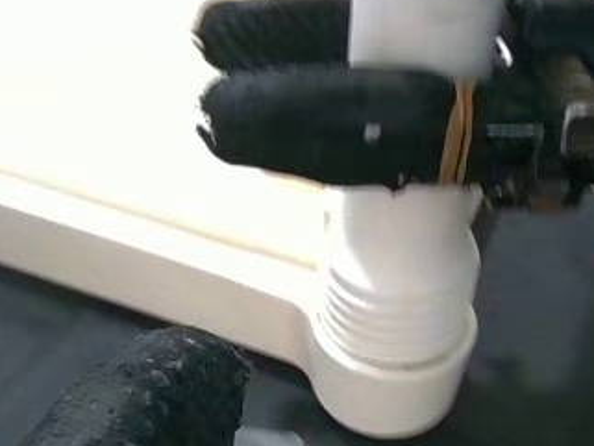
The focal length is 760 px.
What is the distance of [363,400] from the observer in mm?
250

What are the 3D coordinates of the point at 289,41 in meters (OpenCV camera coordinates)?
(-0.001, -0.050, 0.216)

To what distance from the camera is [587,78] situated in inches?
7.12

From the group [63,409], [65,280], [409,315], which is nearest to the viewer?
[63,409]

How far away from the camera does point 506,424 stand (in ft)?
0.86

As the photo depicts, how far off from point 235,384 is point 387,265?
13.3cm

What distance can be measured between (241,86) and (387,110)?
3.5 cm

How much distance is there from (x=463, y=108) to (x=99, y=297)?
188 millimetres

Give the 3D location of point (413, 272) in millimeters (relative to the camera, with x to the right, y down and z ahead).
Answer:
(35, 15, 226)

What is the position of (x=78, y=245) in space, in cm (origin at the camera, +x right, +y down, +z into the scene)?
(-8.3, 0.9, 30.9)

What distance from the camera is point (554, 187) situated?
0.19 metres

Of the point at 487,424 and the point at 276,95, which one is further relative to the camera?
the point at 487,424

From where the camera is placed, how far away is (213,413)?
3.50 inches

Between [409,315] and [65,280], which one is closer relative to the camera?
[409,315]

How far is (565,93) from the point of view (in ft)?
0.58

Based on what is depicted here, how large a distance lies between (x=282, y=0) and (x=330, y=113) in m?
0.05

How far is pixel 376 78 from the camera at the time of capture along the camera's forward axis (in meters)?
0.18

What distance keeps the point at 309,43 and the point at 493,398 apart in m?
0.14

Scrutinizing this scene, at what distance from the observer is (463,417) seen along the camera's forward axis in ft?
0.86

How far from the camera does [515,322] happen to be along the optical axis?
0.30 m

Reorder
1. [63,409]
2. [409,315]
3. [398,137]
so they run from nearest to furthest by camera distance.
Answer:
[63,409]
[398,137]
[409,315]

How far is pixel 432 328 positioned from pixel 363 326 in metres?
0.02

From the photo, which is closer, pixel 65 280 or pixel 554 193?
pixel 554 193
